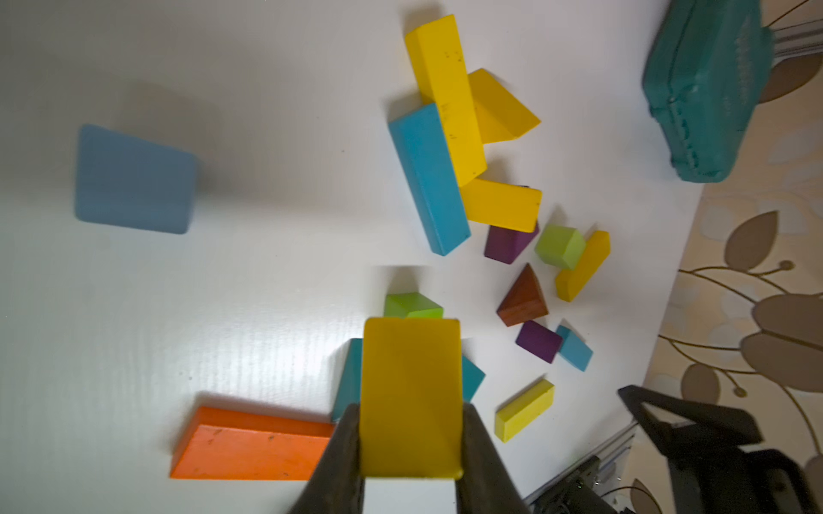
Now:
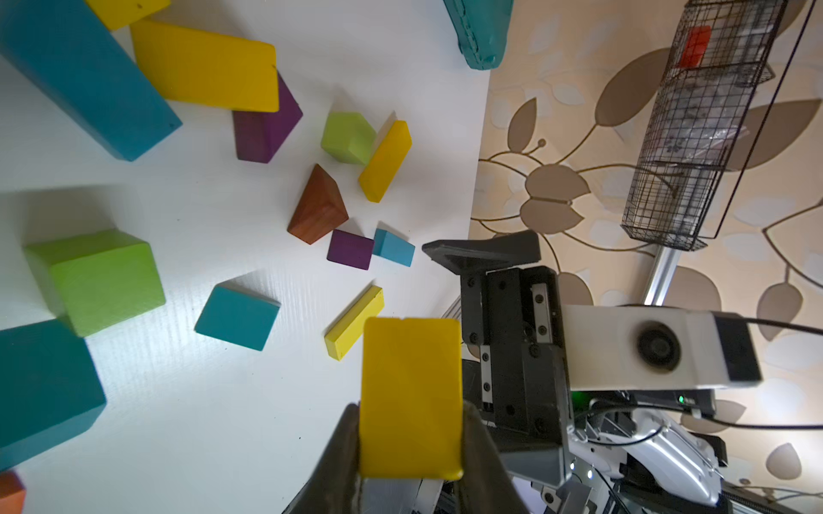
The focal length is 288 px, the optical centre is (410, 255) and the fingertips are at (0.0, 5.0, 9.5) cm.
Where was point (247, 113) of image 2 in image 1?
[504, 229]
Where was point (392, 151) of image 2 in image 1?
[591, 258]
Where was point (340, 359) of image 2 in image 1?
[505, 441]
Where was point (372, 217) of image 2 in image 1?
[558, 314]
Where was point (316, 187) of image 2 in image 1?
[527, 283]
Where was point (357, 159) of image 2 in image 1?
[565, 265]
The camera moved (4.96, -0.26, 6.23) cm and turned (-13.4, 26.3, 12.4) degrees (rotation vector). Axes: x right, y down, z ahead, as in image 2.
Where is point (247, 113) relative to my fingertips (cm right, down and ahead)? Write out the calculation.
Match in image 1: (504, 229)
Lens distortion: small
Corrected for the turn = (504, 229) rotated by (13.4, -26.3, -12.4) degrees = (355, 154)
Parallax in x = 355 - 247 = 108 px
Pixels from centre = 355 - 410 = -55 px
Depth = (focal length × move right - pixels from centre × move ahead) / parallax = (288 × 4.96 - (-55) × 6.23) / 108 = (1428.48 - (-342.65)) / 108 = 1771.13 / 108 = 16.4 cm
Right of the camera ≈ -9.3 cm
Down from the camera ≈ -7.6 cm
From the fingertips = (right, down, depth) - fingertips = (-9.3, -7.6, 16.4) - (0.0, 5.0, 9.5) = (-9.3, -12.6, 6.9) cm
Between the fingers? no
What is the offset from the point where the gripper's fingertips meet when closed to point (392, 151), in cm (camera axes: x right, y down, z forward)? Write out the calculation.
Match in image 1: (591, 258)
Lens distortion: small
Corrected for the turn = (591, 258) rotated by (13.4, -26.3, -12.4) degrees = (433, 172)
Parallax in x = 433 - 392 = 41 px
Pixels from centre = 433 - 410 = 23 px
Depth = (focal length × move right - pixels from centre × move ahead) / parallax = (288 × 4.96 - 23 × 6.23) / 41 = (1428.48 - 143.29) / 41 = 1285.19 / 41 = 31.3 cm
Right of the camera ≈ -1.9 cm
Down from the camera ≈ -10.6 cm
From the fingertips = (right, down, depth) - fingertips = (-1.9, -10.6, 31.3) - (0.0, 5.0, 9.5) = (-1.9, -15.6, 21.8) cm
Between the fingers? no
